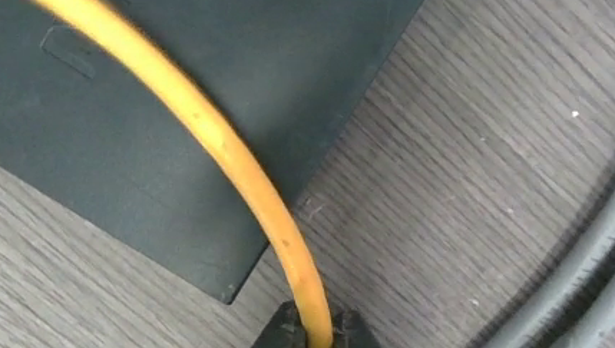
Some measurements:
Q: please estimate depth for the surface at (228, 172)
(Unit: centimetres)
A: About 11.6 centimetres
Q: The surface at (343, 166) vs the surface at (374, 20): how much deeper into the scene is the first in centimetres?
A: About 2.8 centimetres
Q: Looking at this photo, is the surface at (50, 330) or the surface at (198, 181) farther from where the picture was taken?
A: The surface at (50, 330)
Q: depth check: the surface at (489, 308) vs the surface at (164, 43), which is farther
A: The surface at (489, 308)
